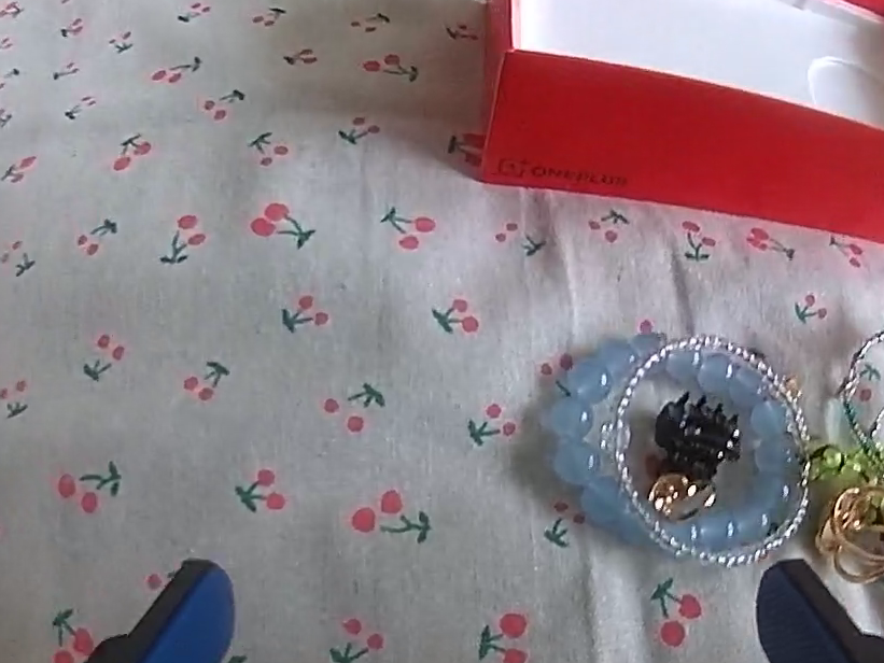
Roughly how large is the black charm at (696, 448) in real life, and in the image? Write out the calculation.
Real size ≈ 2.2 cm
Opposite edges: (696, 401), (696, 485)
Size in the image = 485 − 401 = 84 px
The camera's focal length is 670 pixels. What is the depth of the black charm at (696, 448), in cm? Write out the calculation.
Depth = focal length × real size ÷ size in the image = 670 × 2.2 ÷ 84 = 17.5 cm
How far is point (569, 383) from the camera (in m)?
0.175
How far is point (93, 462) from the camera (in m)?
0.149
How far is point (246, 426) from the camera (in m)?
0.158
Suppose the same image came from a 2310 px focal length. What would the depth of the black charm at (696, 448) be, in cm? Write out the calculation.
Depth = focal length × real size ÷ size in the image = 2310 × 2.2 ÷ 84 = 60.5 cm
